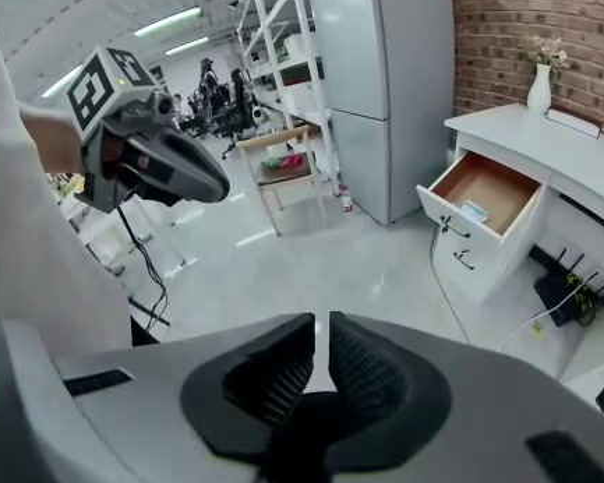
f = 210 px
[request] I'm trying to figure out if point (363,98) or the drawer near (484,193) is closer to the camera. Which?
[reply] The drawer near (484,193)
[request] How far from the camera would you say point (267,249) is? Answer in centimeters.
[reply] Approximately 153.0 cm
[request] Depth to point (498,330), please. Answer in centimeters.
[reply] Approximately 75.6 cm
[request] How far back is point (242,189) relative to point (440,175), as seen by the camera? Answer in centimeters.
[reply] Approximately 99.4 cm
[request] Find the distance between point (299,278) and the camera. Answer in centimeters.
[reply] Approximately 129.3 cm
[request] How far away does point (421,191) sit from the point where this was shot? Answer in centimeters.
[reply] Approximately 65.3 cm
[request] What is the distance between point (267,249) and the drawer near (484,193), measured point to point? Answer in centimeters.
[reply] Approximately 132.6 cm
